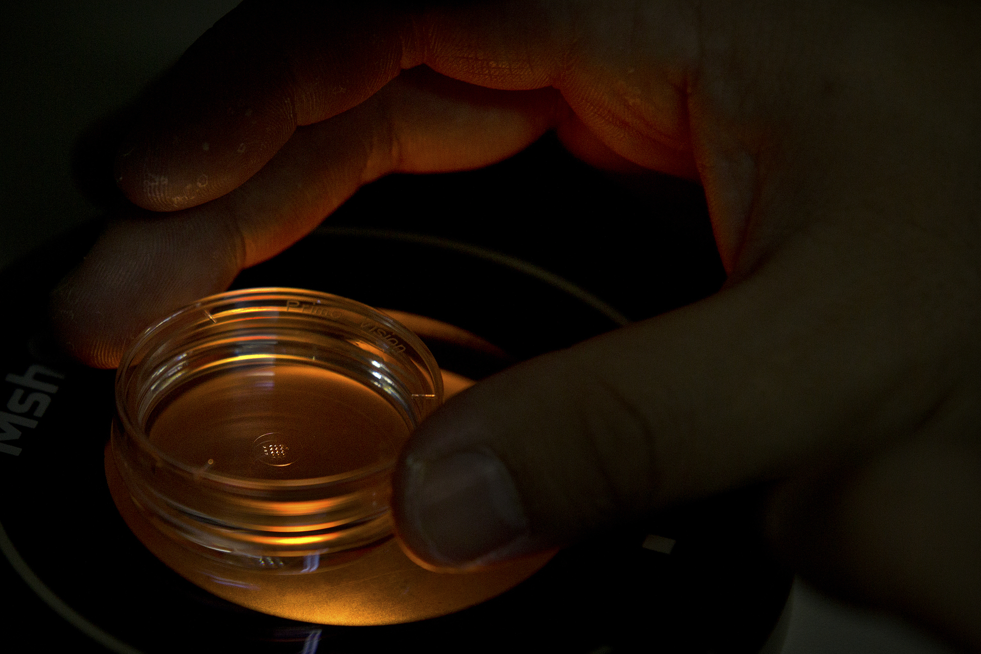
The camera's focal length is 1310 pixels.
Along the camera's viewing axis, the clear plastic dish at <270, 427> is 144 mm out.
Comparing the spot at <731, 472> and the spot at <78, 67>, the smaller distance from the camera belongs to the spot at <731, 472>.
The spot at <742, 92> lies at roughly 135 mm from the camera.
The distance from the camera to the spot at <74, 520> is 130 mm.
Going straight from the clear plastic dish at <270, 427> to the spot at <731, 472> covers 53 mm.
A string stretched from the spot at <742, 92> to the spot at <78, 67> would measure 91 mm.
